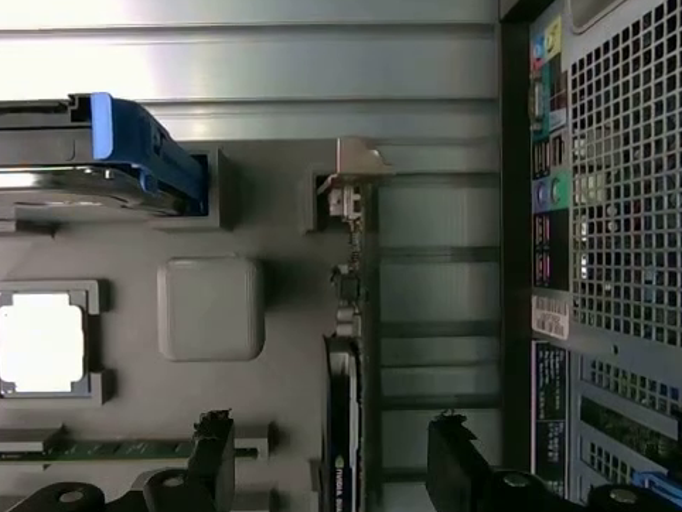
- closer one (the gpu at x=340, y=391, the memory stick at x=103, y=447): gpu
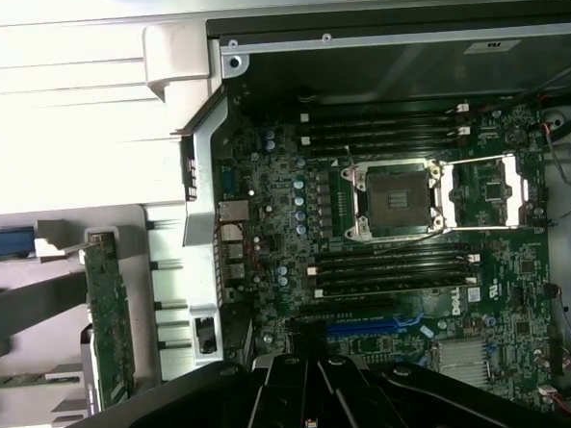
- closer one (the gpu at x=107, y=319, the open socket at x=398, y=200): gpu
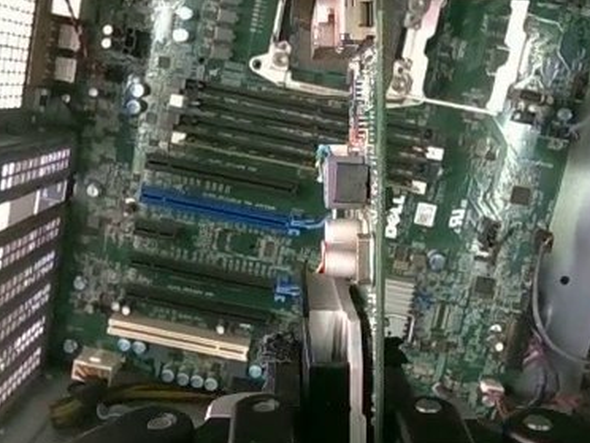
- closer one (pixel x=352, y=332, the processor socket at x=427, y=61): pixel x=352, y=332
